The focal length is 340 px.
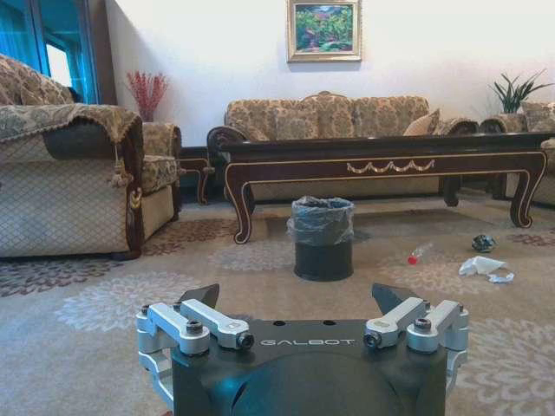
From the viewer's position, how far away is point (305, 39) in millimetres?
3586

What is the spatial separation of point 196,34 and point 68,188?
8.860 ft

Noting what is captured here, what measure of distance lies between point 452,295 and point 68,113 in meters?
1.492

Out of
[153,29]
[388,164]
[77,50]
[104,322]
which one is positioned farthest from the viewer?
[153,29]

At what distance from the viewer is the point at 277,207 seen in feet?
9.144

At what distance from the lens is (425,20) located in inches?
142.70

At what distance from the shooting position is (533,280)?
1.168m

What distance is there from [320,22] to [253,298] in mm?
3383

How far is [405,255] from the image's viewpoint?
1.483m

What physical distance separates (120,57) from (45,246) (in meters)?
2.738

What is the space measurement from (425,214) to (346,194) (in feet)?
2.473

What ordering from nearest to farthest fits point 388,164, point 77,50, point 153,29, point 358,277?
point 358,277 → point 388,164 → point 77,50 → point 153,29

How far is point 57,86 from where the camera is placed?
2.093 meters

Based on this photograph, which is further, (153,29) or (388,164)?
(153,29)

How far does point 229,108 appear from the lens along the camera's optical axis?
11.178ft

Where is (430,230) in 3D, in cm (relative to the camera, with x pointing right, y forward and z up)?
(84.1, 188.1, -10.4)

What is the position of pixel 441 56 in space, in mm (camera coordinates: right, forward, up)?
(1783, 3698, 1697)

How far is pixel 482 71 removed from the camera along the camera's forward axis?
374.8 centimetres

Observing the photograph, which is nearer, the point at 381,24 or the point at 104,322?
the point at 104,322

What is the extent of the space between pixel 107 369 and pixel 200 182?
2292 millimetres

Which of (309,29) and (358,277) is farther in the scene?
(309,29)

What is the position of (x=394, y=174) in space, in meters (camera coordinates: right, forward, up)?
(0.595, 1.755, 0.193)

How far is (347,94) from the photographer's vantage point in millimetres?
3718
